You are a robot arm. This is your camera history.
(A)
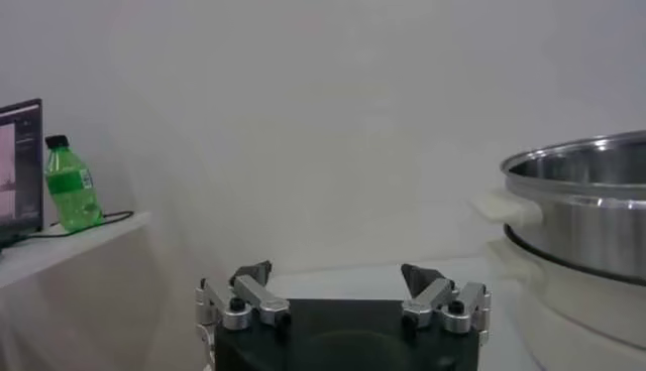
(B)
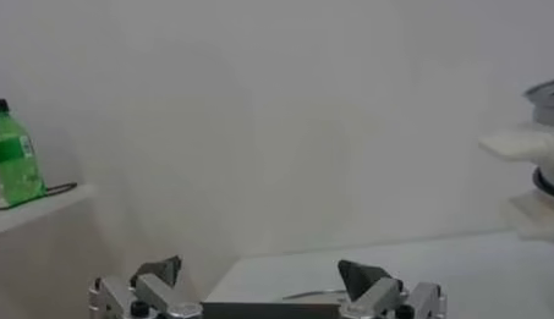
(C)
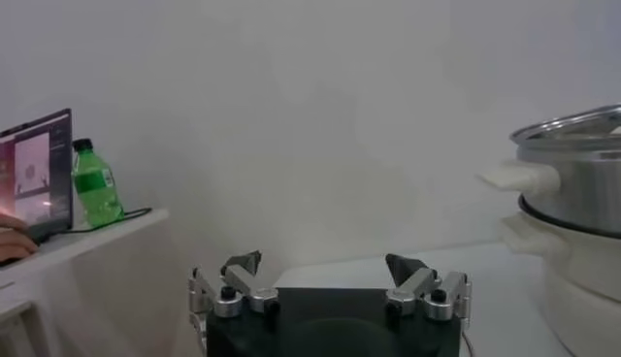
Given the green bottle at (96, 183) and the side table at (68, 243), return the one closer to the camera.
The side table
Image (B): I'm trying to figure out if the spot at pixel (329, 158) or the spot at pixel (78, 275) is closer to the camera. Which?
The spot at pixel (329, 158)
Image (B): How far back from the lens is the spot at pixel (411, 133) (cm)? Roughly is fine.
63 cm
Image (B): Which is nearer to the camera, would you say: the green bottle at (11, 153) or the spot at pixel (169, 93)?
The green bottle at (11, 153)
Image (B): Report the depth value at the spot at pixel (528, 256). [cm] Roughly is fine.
52 cm
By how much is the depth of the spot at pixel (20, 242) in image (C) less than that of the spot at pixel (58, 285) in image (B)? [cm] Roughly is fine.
44 cm
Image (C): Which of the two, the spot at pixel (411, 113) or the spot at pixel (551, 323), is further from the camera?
The spot at pixel (411, 113)
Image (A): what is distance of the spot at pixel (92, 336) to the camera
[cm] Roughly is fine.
95 cm
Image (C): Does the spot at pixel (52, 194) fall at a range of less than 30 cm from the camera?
No
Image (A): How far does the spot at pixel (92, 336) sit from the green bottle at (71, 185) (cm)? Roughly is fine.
63 cm
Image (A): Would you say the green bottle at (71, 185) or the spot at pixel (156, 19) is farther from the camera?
The spot at pixel (156, 19)
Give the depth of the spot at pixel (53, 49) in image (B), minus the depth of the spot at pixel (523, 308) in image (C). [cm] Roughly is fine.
38 cm
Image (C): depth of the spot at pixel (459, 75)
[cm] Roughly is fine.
56 cm
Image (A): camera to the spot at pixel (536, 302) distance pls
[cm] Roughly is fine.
34 cm
